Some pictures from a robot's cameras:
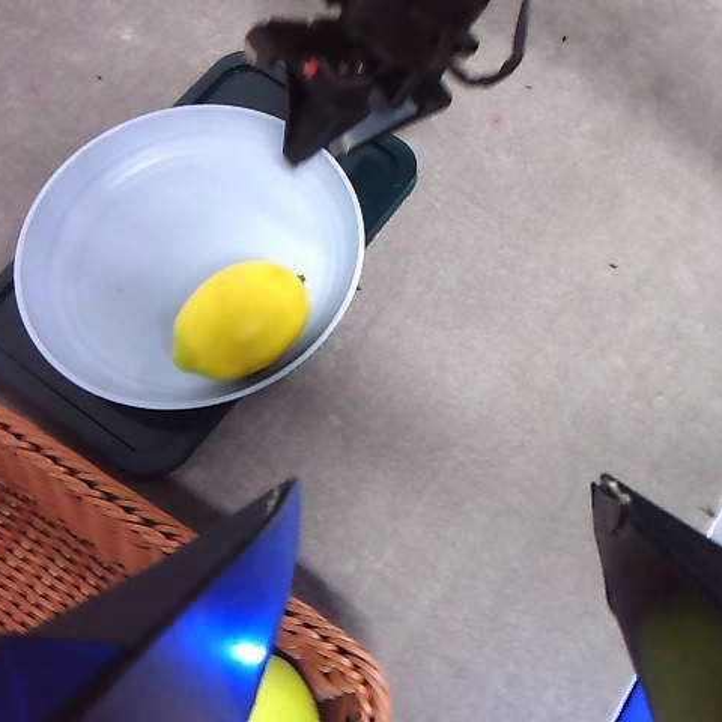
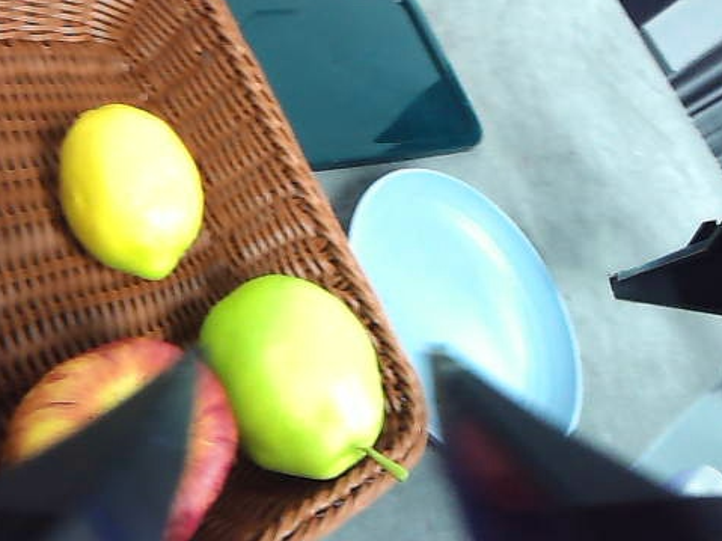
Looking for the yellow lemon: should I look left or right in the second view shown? left
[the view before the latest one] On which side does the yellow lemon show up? left
